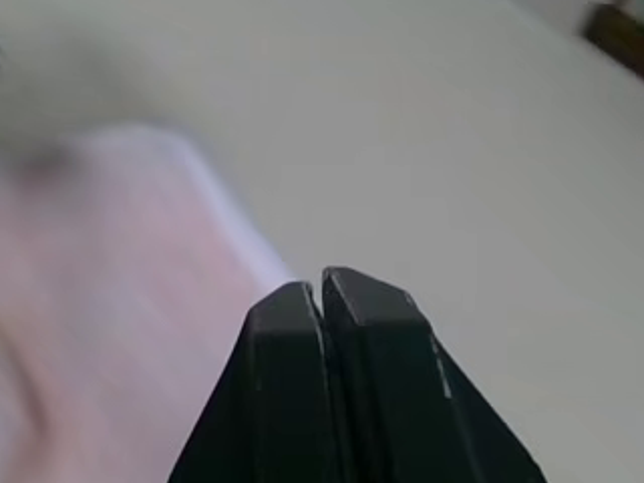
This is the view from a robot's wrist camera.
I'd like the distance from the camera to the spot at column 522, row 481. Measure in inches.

2.6 inches

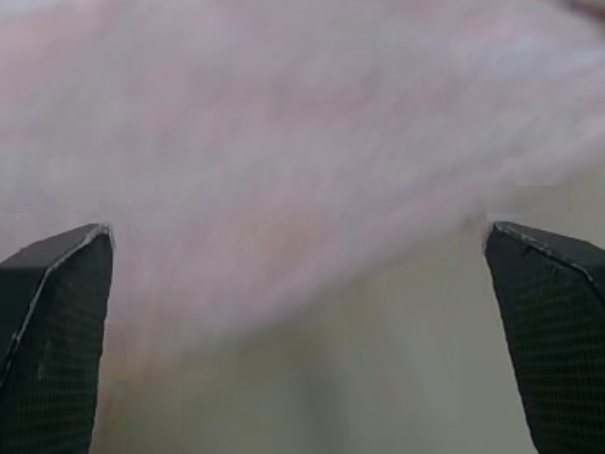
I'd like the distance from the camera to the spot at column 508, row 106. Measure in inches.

6.9 inches

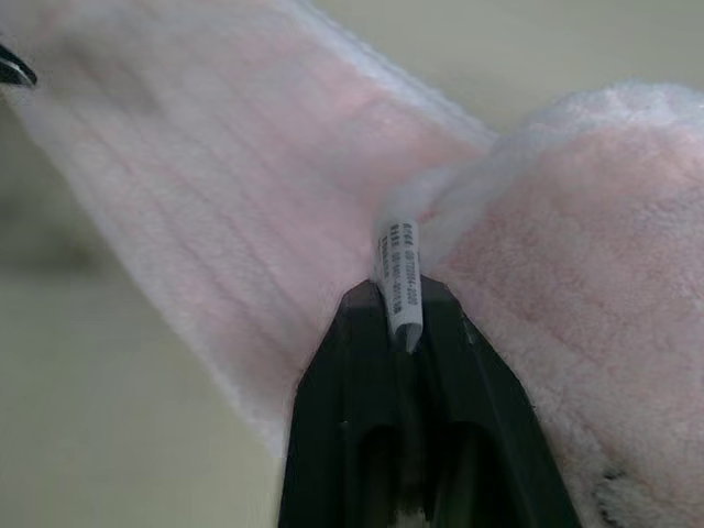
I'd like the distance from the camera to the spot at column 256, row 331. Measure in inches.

4.6 inches

